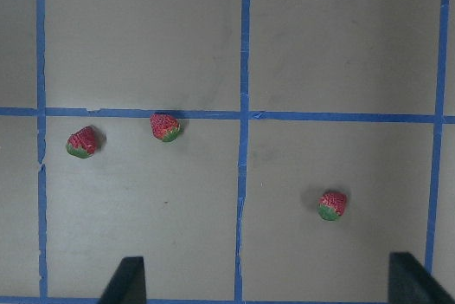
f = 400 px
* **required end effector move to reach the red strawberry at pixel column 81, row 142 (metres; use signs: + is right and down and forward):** -0.19, 0.00, 0.30
